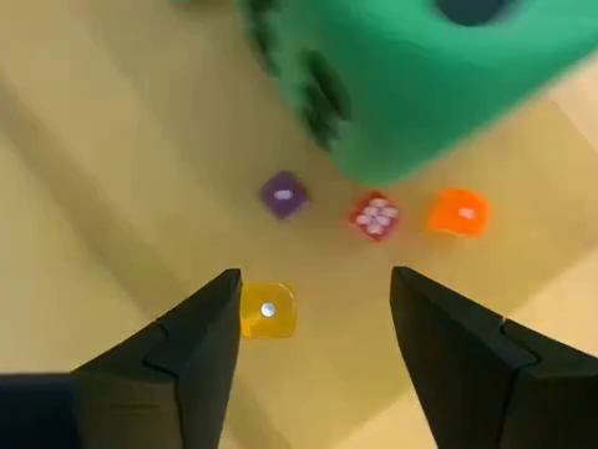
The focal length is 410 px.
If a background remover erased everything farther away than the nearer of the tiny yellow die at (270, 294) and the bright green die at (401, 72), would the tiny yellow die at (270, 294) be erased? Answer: Yes
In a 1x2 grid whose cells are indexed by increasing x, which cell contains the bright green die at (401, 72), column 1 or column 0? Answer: Column 1
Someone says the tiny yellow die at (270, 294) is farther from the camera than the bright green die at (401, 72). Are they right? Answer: Yes
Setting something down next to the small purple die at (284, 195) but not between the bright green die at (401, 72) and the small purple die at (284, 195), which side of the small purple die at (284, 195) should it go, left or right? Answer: Left
